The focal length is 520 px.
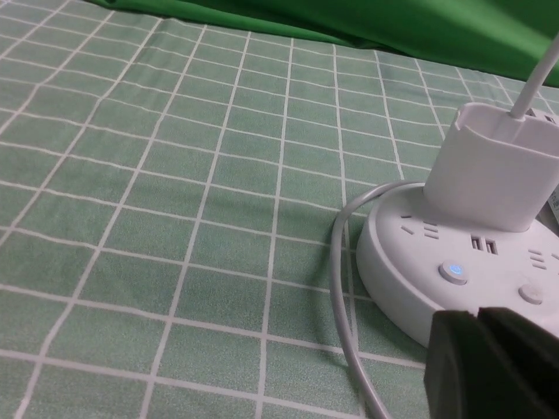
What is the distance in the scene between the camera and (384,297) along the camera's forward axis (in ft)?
0.968

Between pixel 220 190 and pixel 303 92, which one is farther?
pixel 303 92

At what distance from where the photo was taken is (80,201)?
1.129 ft

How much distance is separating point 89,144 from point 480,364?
361 millimetres

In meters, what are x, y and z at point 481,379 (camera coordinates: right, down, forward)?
(0.034, 0.029, 0.090)

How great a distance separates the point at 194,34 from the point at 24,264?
396 millimetres

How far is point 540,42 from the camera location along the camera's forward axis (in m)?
0.656

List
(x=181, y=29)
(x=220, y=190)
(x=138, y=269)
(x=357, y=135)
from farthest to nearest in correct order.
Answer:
(x=181, y=29) > (x=357, y=135) > (x=220, y=190) > (x=138, y=269)

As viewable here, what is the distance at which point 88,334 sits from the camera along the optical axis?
10.35 inches

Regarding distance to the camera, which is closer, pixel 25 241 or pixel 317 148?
pixel 25 241

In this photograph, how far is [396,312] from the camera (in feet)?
0.951

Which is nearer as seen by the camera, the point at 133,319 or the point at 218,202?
the point at 133,319

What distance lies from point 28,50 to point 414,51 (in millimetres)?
448

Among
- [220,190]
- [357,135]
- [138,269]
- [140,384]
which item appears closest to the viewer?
[140,384]

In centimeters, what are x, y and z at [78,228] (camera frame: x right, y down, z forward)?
(-12.4, 1.2, 32.3)

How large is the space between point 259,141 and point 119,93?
0.453ft

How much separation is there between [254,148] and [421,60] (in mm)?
331

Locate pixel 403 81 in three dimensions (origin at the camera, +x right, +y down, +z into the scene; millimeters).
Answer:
(140, -144, 596)

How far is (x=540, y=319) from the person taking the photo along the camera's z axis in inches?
10.61

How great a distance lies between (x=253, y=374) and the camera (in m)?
0.258

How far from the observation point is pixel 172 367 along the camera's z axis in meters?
0.255

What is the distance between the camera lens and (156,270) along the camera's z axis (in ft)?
0.996

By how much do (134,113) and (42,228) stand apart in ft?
0.520
